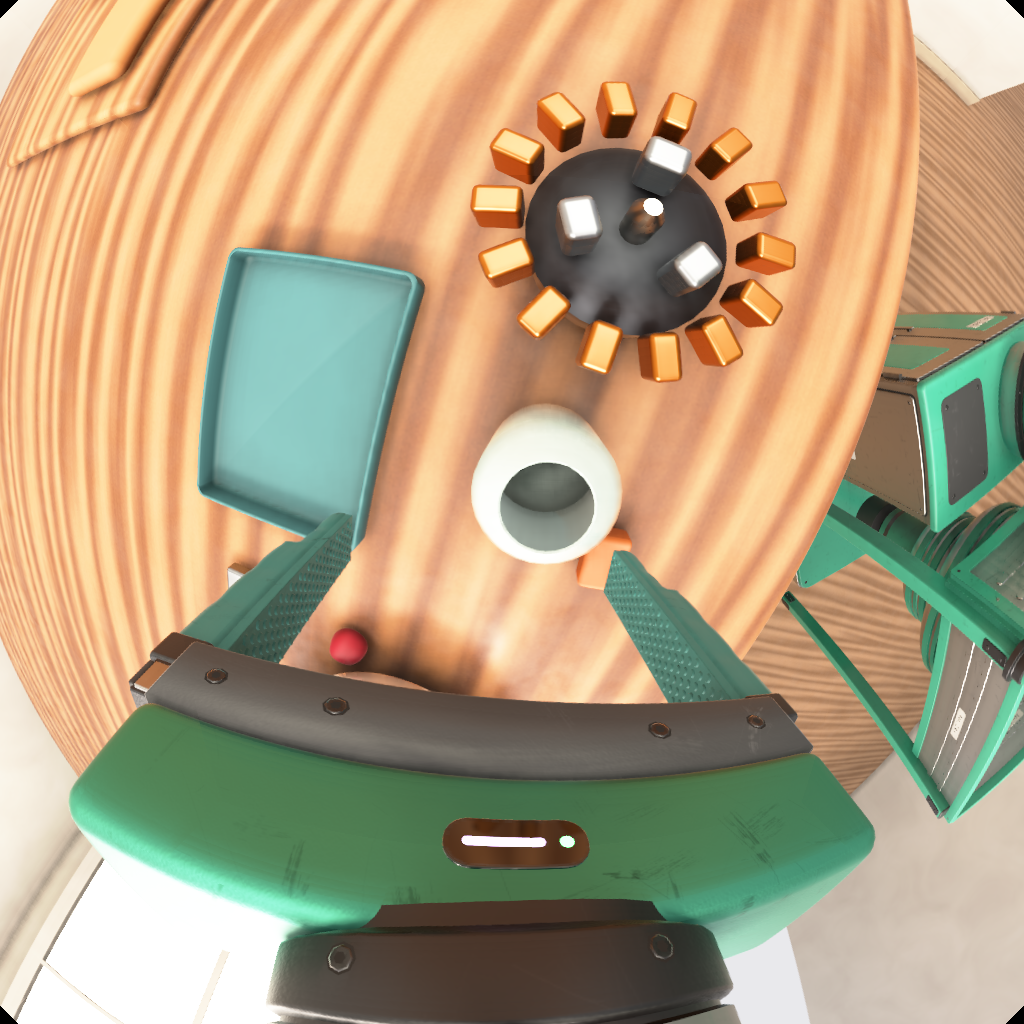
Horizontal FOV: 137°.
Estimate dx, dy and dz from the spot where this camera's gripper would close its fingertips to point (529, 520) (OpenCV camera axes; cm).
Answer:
(2.5, -1.6, 4.5)

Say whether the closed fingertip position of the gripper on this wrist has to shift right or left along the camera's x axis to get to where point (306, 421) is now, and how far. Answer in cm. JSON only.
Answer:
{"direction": "left", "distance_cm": 12.2}

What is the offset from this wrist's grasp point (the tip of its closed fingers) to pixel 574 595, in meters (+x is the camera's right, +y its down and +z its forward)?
(0.058, 0.037, 0.087)

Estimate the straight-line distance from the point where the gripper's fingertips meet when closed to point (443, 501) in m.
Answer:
0.080

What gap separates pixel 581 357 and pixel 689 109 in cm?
13.7

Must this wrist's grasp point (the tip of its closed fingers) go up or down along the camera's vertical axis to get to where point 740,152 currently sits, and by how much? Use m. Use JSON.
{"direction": "up", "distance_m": 0.185}

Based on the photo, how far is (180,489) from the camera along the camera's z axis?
286 millimetres

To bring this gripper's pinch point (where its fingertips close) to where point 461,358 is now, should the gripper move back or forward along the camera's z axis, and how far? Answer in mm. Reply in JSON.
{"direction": "forward", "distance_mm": 36}

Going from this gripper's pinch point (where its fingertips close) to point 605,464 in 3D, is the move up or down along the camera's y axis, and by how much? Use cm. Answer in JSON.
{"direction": "up", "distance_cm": 4.2}

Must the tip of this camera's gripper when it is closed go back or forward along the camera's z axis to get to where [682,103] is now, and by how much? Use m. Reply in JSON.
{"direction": "back", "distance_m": 0.087}

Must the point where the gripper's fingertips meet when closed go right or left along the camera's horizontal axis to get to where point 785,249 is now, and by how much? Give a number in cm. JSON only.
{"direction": "right", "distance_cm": 13.9}

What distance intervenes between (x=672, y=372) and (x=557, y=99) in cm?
13.7

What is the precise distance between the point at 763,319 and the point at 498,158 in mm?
139

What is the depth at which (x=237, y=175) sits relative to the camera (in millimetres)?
196

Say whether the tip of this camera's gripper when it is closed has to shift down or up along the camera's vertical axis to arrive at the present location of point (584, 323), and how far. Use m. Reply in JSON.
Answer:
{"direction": "up", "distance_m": 0.118}

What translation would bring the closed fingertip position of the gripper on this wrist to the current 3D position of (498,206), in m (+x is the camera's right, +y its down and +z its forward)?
(0.009, -0.148, -0.060)

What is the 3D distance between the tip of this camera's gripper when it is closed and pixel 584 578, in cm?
8.6

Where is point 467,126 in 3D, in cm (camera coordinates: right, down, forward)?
(-2.7, -23.7, 18.7)

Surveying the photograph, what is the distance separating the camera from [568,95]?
0.175 metres

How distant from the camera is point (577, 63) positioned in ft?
0.537
